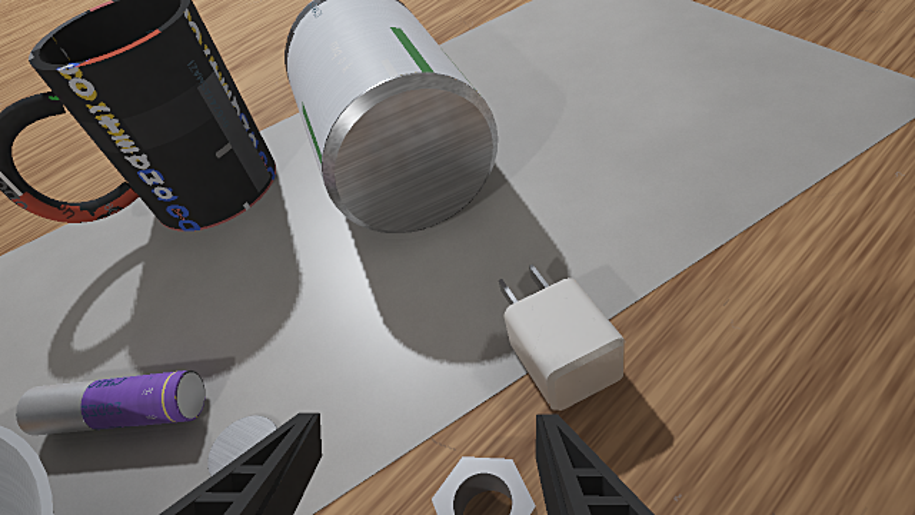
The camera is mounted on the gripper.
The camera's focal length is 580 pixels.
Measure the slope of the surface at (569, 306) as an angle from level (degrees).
About 0°.
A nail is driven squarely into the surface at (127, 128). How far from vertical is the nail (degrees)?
About 89°.
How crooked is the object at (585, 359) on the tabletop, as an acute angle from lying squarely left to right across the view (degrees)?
About 66°.
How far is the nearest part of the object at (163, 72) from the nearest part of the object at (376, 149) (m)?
About 0.025 meters.
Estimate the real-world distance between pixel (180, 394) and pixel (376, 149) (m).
About 0.114 meters.
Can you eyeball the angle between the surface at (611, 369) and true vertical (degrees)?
About 0°.
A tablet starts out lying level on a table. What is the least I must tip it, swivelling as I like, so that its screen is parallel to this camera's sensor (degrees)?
About 44°.
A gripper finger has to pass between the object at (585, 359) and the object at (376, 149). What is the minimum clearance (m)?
About 0.052 meters.
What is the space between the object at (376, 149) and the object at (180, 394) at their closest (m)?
About 0.082 meters.
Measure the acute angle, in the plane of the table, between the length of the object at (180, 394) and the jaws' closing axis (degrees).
About 0°.
